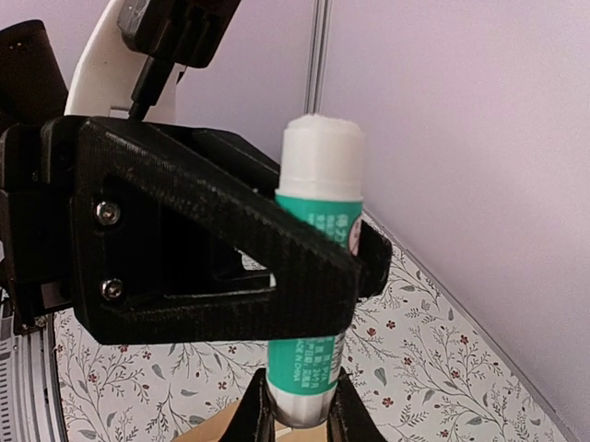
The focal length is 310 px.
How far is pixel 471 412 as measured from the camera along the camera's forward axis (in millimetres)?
382

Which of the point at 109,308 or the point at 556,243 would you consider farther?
the point at 556,243

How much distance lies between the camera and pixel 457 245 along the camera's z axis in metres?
0.54

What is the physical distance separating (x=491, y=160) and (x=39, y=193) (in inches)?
21.38

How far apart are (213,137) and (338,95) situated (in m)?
0.70

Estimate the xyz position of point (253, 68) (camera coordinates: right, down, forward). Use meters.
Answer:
(-0.100, -0.356, 0.682)

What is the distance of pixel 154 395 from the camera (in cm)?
38.3

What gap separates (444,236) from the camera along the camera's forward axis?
56.6cm

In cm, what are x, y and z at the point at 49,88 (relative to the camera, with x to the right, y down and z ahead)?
(-12.1, -6.4, 11.1)

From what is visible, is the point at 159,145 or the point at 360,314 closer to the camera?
the point at 159,145

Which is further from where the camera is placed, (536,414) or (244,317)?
(536,414)

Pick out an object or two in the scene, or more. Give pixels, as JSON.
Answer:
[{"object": "envelope", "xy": [207, 432]}]

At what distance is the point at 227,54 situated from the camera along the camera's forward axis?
62.8 cm

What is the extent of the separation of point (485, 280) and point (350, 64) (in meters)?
0.54

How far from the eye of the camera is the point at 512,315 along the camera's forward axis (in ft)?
1.50

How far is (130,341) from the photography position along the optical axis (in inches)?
2.87

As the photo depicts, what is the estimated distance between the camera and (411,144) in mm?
579

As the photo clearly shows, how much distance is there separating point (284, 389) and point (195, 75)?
695 millimetres
